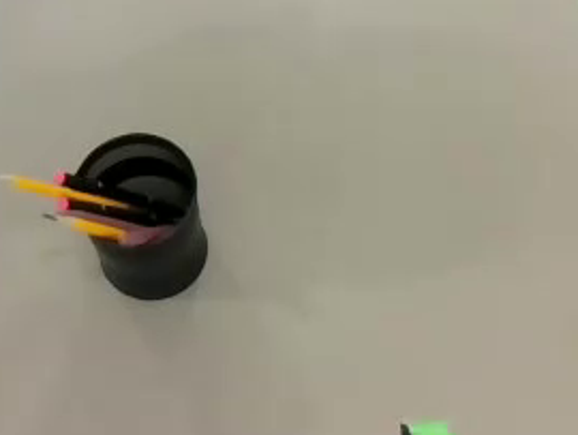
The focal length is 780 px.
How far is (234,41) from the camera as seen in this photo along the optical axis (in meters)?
0.666

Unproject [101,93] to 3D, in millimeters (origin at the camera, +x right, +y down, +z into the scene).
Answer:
(-157, -106, 640)

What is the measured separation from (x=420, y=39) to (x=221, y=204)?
0.236 metres

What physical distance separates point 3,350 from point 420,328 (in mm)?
309

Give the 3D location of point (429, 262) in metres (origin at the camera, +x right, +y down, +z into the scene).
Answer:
(0.106, 0.033, 0.580)

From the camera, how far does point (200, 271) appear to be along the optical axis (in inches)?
22.31

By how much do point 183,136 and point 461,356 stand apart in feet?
0.915

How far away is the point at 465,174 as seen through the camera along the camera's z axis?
614 millimetres

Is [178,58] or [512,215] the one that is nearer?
[512,215]

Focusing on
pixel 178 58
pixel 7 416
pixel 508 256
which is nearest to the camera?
pixel 7 416

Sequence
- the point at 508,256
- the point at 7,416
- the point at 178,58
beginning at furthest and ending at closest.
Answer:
the point at 178,58 > the point at 508,256 > the point at 7,416

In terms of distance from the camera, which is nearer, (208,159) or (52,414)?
(52,414)

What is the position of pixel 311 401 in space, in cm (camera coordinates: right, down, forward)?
(1.7, 12.8, 53.3)

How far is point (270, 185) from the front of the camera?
0.606 metres

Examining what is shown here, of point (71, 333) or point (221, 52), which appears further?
point (221, 52)

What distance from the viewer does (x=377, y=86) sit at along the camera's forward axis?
0.648 meters

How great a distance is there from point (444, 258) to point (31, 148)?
344 millimetres

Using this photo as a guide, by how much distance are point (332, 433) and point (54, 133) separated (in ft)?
1.084

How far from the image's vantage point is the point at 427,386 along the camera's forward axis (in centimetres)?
54.0

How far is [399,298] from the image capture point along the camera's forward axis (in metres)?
0.568

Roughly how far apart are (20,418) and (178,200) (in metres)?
0.195

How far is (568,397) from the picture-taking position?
1.761 ft

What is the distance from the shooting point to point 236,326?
1.824 feet
